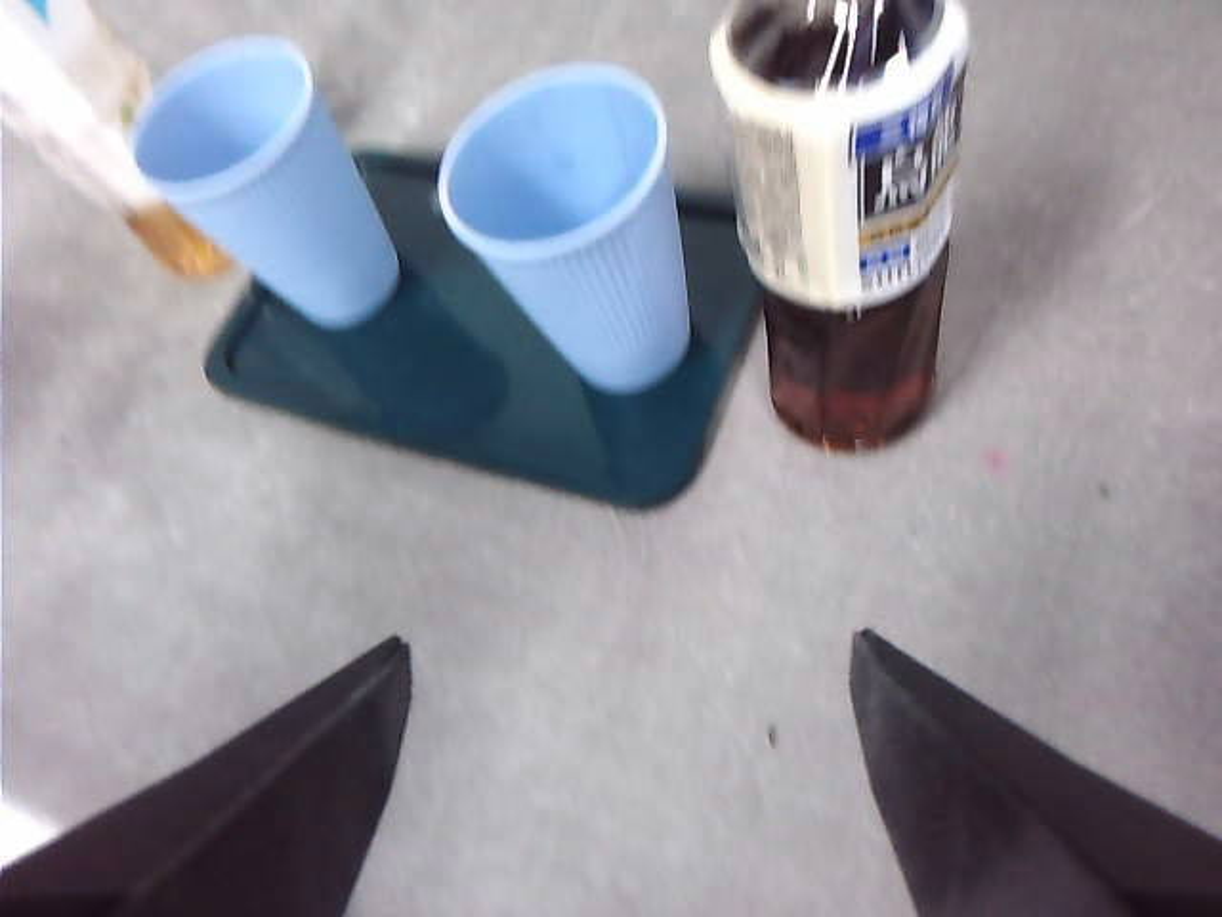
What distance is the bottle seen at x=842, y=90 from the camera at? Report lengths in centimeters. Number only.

20.7

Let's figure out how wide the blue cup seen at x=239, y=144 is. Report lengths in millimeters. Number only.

69

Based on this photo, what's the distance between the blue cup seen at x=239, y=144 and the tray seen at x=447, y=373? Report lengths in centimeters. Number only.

13.6

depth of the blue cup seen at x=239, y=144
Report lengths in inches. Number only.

15.3

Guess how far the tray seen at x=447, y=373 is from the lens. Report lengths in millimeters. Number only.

404

